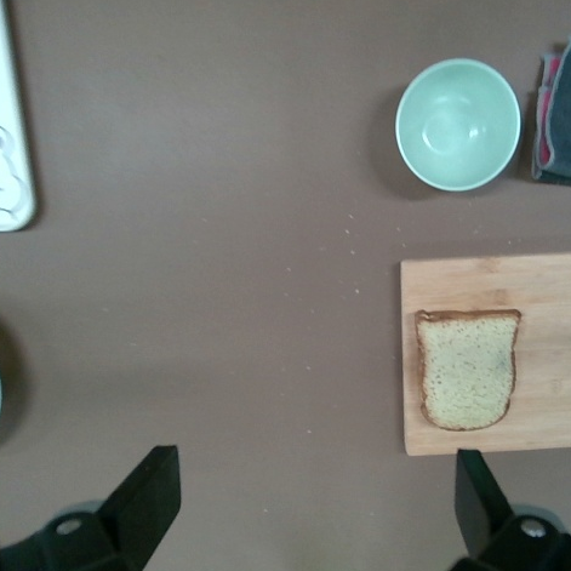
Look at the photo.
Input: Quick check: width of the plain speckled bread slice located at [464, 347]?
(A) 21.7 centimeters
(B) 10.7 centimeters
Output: (B) 10.7 centimeters
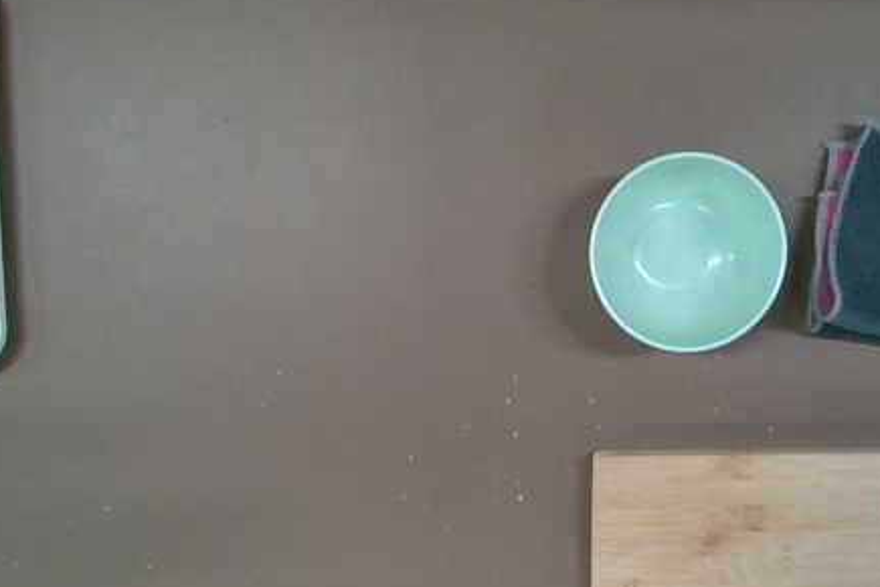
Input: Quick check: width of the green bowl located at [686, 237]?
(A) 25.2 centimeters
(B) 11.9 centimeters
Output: (B) 11.9 centimeters
